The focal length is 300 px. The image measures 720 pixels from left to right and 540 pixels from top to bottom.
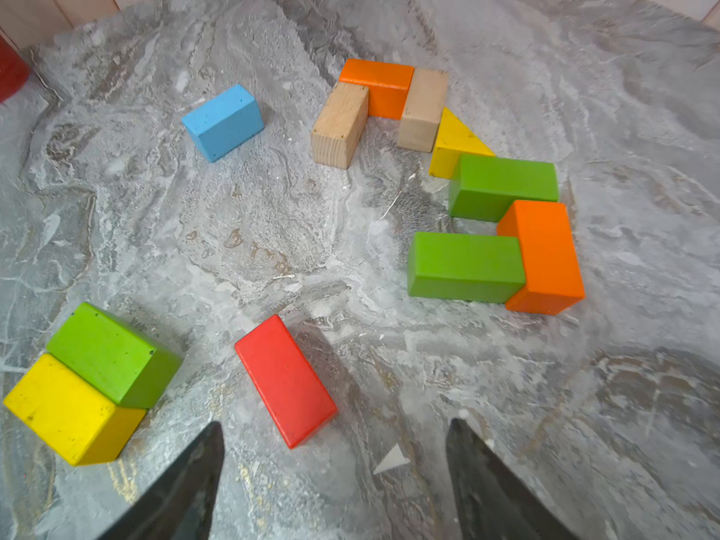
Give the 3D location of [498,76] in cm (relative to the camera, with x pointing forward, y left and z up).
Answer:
(29.5, -13.0, 17.1)

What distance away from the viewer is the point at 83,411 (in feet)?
0.470

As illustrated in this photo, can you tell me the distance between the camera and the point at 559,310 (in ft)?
0.622

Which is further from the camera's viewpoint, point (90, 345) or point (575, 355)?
point (575, 355)

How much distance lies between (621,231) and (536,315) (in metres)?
0.092

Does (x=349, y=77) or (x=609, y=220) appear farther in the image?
(x=349, y=77)

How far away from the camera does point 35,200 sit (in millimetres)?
232

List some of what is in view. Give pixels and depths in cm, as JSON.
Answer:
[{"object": "red brick", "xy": [285, 381], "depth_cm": 15.1}]

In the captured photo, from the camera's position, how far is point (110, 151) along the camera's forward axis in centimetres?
25.4

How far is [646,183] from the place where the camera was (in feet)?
0.792

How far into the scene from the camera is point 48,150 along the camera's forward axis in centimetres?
25.6

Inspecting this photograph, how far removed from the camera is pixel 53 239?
0.217 meters

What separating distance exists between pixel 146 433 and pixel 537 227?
0.255 meters

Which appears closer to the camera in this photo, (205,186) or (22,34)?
(205,186)

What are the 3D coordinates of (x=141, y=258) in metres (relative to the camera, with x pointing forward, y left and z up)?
(0.210, 0.161, 0.008)

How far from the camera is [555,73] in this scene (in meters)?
0.297

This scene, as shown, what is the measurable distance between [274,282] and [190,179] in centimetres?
12.0

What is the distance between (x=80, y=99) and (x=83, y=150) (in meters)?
0.075
